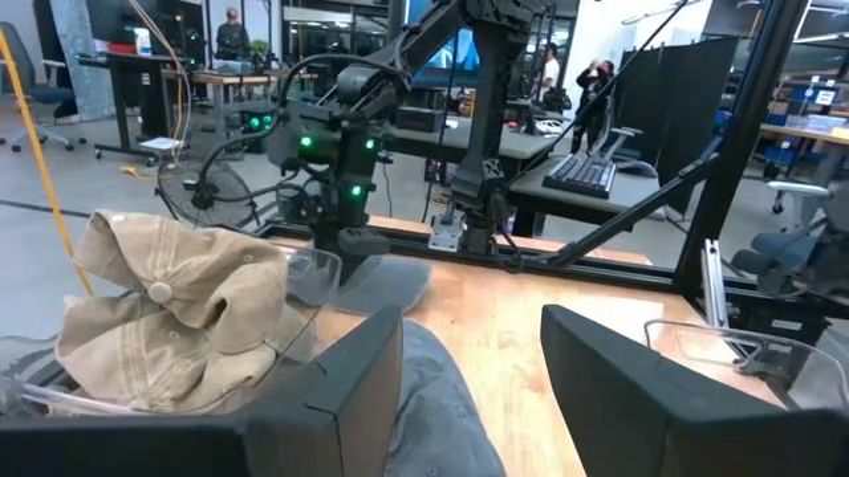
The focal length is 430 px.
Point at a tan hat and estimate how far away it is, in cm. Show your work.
Position in the image: (174, 312)
Edges: (73, 296), (291, 340)
Span in pixels = √((291 - 73)² + (340 - 296)²) = 222 px
Real span ≈ 17.5 cm
Depth = focal length × real span / span in pixels = 430 × 17.5 / 222 = 33.9 cm
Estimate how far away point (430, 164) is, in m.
1.193
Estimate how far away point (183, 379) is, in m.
0.307
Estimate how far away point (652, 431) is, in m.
0.062
